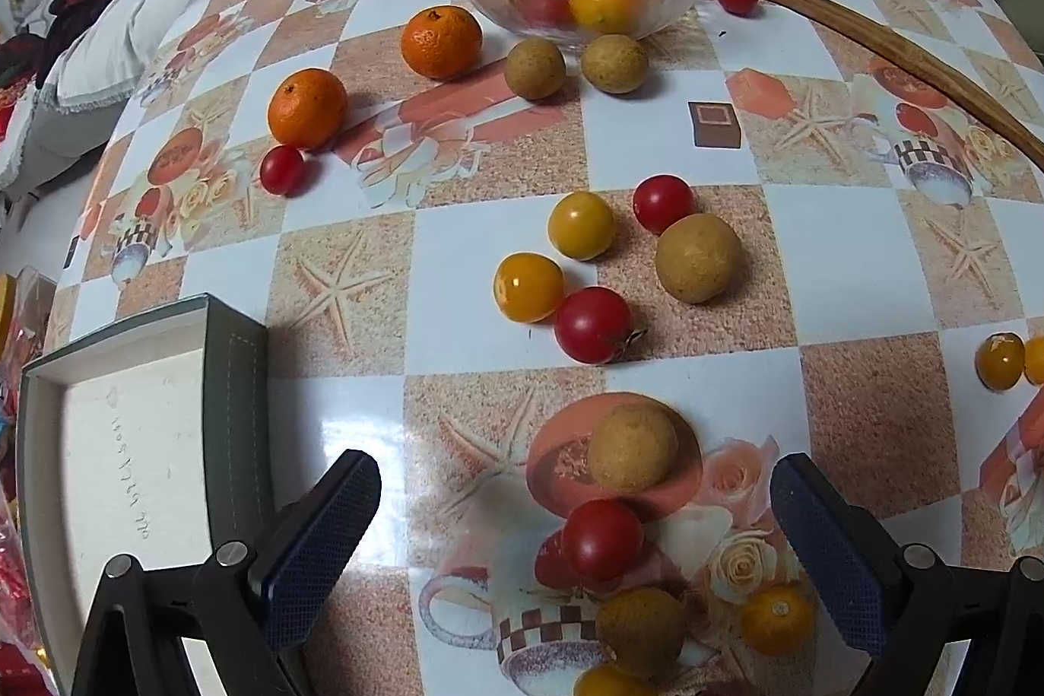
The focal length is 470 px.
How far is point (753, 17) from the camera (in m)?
0.198
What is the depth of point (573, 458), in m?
0.139
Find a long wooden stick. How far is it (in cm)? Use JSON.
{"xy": [844, 20], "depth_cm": 18.7}
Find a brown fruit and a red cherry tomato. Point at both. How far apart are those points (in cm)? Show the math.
Brown fruit: pixel (701, 254), depth ≈ 13.3 cm
Red cherry tomato: pixel (604, 532), depth ≈ 11.5 cm
Offset across the image ≈ 8.1 cm
Depth offset = 13.3 - 11.5 = 1.8 cm
Total distance = √(offset across the image² + depth offset²) = √(8.1² + 1.8²) = 8.3 cm
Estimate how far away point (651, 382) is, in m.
0.145
